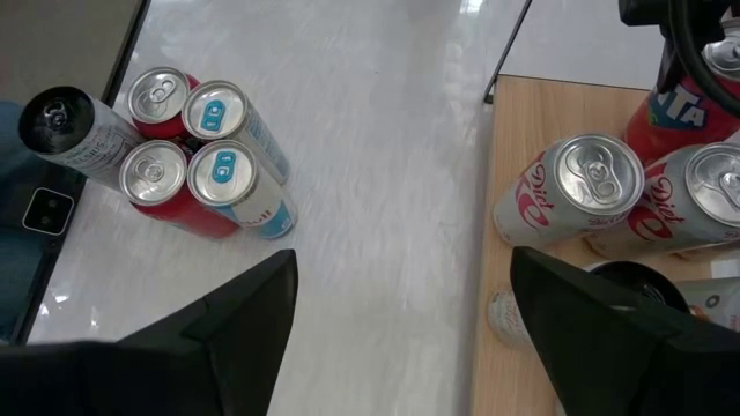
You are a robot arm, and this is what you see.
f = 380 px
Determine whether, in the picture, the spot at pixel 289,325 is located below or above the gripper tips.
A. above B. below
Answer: B. below
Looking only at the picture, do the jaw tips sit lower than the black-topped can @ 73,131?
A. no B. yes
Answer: B. yes
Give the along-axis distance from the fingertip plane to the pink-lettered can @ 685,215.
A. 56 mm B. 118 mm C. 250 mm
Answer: B. 118 mm
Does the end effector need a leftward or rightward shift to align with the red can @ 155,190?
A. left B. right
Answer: A. left
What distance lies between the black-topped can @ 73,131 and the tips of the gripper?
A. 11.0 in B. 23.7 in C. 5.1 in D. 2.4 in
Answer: A. 11.0 in
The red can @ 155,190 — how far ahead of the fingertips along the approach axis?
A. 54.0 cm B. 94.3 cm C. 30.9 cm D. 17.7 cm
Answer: D. 17.7 cm
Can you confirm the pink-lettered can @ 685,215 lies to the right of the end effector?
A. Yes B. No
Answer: A. Yes
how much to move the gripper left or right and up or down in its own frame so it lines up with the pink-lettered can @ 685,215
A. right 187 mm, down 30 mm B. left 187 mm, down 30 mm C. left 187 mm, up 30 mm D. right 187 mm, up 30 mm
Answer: A. right 187 mm, down 30 mm
